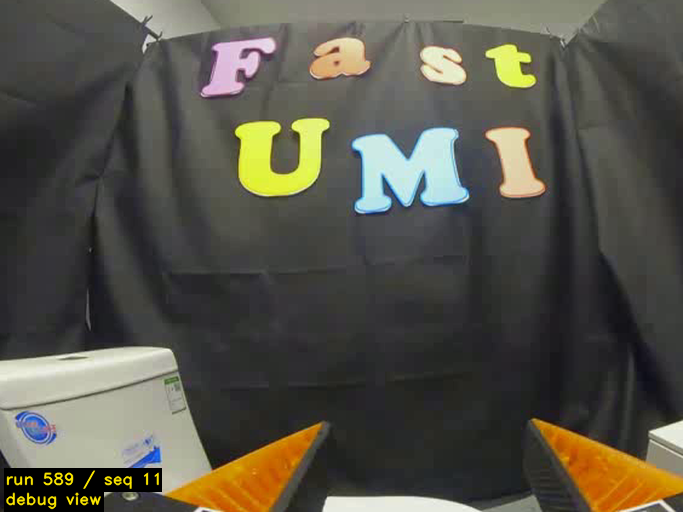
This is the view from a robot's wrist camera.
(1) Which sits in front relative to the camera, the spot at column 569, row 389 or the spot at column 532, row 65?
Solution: the spot at column 569, row 389
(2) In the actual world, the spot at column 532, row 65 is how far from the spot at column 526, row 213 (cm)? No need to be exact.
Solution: 82 cm
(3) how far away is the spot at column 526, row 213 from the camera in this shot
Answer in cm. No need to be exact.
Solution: 116 cm
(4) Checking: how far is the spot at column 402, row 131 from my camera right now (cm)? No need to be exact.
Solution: 129 cm
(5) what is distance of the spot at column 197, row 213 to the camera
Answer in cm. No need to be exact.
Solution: 121 cm
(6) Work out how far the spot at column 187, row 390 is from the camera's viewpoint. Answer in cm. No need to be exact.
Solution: 111 cm
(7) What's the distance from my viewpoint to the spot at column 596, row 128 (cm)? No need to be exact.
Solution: 104 cm
